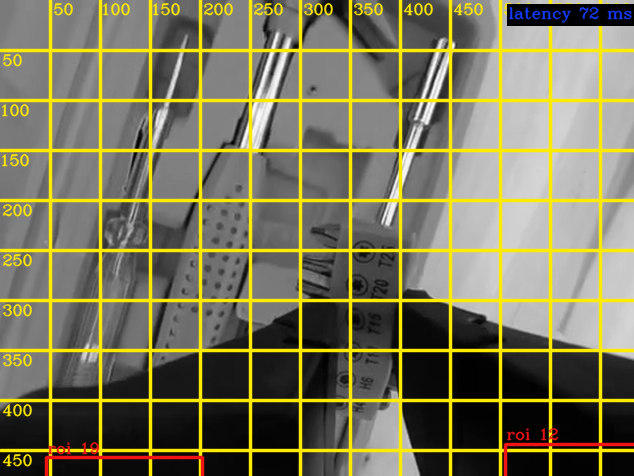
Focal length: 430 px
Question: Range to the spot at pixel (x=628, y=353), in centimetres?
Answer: approximately 22.7 centimetres

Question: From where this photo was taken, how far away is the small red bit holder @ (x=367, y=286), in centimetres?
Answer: approximately 9.5 centimetres

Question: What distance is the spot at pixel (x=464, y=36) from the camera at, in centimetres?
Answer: approximately 17.3 centimetres

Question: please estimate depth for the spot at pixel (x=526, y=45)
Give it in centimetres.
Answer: approximately 18.9 centimetres

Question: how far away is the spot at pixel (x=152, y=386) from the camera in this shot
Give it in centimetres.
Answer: approximately 4.4 centimetres

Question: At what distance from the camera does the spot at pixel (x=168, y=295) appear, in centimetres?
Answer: approximately 14.7 centimetres

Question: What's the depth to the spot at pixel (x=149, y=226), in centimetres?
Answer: approximately 14.5 centimetres

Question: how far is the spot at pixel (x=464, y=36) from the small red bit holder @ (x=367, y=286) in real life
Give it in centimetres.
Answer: approximately 13.0 centimetres

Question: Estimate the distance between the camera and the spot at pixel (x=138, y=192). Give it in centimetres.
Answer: approximately 14.2 centimetres

